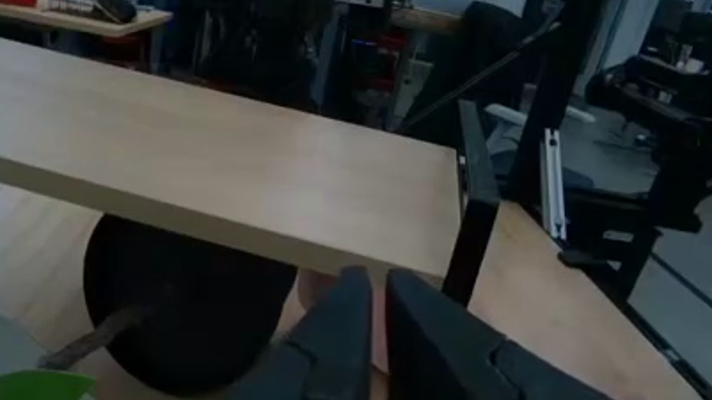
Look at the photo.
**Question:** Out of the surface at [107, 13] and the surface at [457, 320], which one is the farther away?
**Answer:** the surface at [107, 13]

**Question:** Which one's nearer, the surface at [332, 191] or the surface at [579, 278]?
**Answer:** the surface at [332, 191]

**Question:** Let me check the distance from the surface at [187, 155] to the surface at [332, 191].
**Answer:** 74 mm

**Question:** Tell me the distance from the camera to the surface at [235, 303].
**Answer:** 320 mm

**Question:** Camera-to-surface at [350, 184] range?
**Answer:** 295 mm

